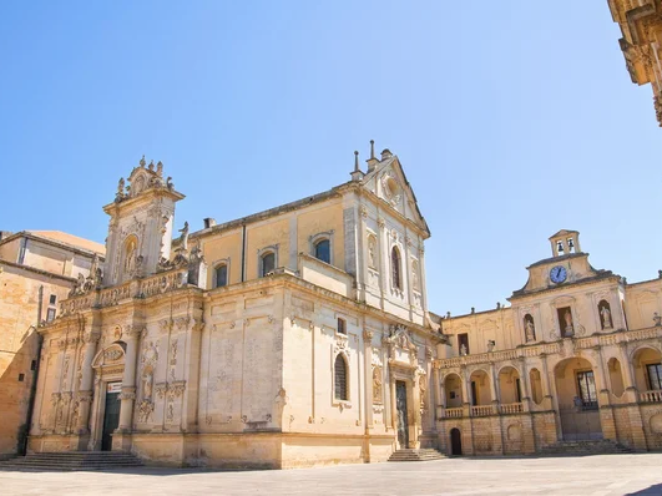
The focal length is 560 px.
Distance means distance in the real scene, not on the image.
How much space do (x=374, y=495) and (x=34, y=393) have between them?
2536cm

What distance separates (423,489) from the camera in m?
11.3

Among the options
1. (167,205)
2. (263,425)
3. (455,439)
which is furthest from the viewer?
(455,439)

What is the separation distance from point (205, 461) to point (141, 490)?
32.0ft

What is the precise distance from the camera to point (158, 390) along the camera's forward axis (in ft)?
75.7

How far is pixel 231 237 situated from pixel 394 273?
9.34m

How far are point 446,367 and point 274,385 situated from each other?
18789 millimetres

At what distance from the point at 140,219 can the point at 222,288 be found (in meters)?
8.05

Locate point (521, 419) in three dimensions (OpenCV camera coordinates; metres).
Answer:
(11.02, 9.91, 32.37)

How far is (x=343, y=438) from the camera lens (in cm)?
2307

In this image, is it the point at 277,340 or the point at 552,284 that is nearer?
the point at 277,340

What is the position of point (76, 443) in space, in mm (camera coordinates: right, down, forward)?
(-11307, 8673, 24740)

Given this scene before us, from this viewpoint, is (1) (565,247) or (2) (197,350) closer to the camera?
(2) (197,350)

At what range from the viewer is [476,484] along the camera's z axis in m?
12.3

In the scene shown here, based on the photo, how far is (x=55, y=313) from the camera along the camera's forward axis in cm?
3094

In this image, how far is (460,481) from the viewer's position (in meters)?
13.2

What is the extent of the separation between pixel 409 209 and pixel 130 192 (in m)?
15.6

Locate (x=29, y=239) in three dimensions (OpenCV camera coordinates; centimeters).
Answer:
(-1774, -48, 3270)

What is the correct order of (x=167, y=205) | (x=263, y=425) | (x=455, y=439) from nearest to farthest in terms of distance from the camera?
(x=263, y=425), (x=167, y=205), (x=455, y=439)

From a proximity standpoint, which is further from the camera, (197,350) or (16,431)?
(16,431)

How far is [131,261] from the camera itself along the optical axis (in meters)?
28.1

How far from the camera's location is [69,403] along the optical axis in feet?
86.8

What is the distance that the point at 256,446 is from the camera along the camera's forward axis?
20370 millimetres
